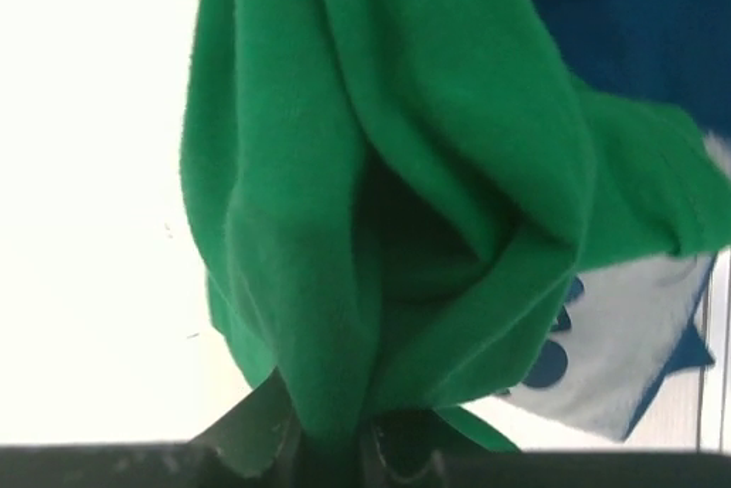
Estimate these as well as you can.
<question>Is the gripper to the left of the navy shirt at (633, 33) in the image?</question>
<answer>Yes.</answer>
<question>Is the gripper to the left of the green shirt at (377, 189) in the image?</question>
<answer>Yes.</answer>
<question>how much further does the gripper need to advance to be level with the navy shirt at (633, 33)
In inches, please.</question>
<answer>Around 6.1 in.</answer>
